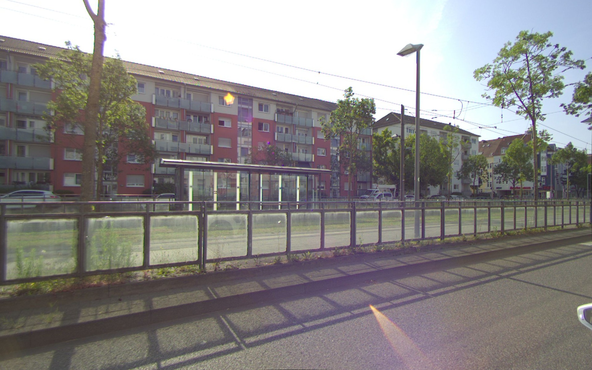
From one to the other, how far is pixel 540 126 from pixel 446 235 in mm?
7254

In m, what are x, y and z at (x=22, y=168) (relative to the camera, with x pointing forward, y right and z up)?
(30.63, -27.78, 1.81)

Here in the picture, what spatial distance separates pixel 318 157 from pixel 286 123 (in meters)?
7.03

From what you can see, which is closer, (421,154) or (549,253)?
(549,253)

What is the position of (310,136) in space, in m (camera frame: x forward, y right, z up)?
(47.61, 2.00, 7.68)

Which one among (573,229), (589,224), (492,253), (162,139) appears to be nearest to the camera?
(492,253)

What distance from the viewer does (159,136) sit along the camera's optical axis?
41.7m

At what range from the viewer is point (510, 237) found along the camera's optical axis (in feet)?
27.5

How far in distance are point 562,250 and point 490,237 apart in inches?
62.4

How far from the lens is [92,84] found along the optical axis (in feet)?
13.5

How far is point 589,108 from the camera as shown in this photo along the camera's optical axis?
17.9 metres

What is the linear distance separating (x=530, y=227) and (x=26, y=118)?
137ft

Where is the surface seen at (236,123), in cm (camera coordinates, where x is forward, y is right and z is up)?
(4167, -846, 839)

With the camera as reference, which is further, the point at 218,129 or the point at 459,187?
the point at 459,187

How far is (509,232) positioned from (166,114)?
36.6 metres

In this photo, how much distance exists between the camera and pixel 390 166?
61.1 metres

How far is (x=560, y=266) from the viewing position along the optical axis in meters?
6.03

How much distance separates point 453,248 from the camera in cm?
674

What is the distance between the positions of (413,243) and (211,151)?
36.1m

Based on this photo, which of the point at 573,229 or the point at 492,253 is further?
the point at 573,229

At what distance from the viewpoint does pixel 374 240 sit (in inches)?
241

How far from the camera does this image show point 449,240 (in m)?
7.17

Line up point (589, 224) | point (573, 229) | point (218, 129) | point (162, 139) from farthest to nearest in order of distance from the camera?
point (218, 129) → point (162, 139) → point (589, 224) → point (573, 229)
